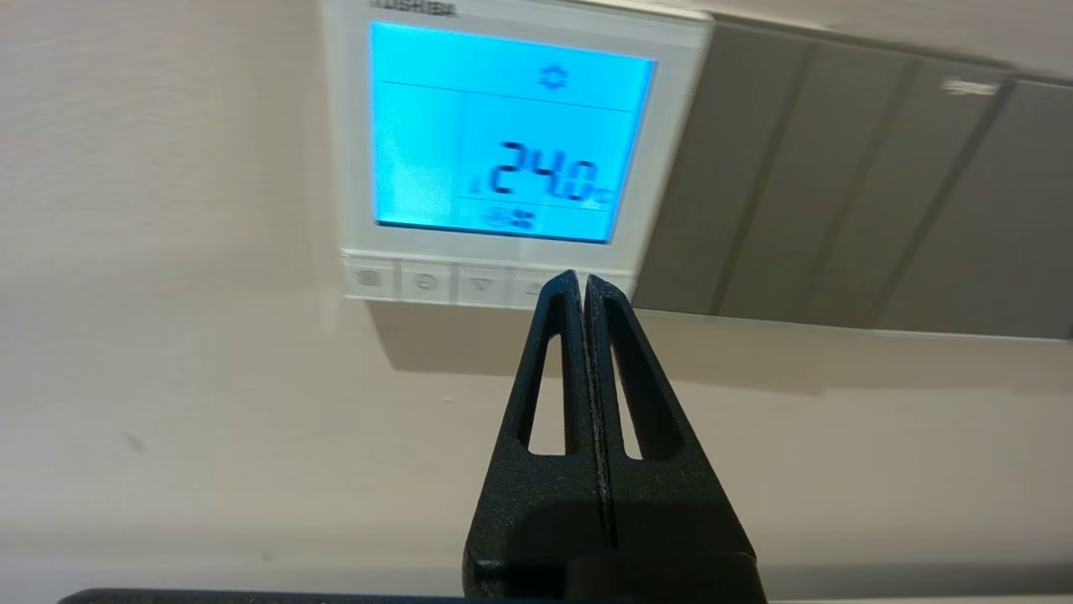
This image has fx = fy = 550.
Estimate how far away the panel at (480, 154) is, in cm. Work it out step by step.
Real size ≈ 8.4 cm
Endpoints: (336, 154), (671, 154)
Size in pixels = 671 - 336 = 335 px
Depth = focal length × real size / size in pixels = 550 × 8.4 / 335 = 13.8 cm
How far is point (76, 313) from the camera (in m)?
0.169
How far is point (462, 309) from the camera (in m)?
0.182
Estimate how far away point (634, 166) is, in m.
0.142
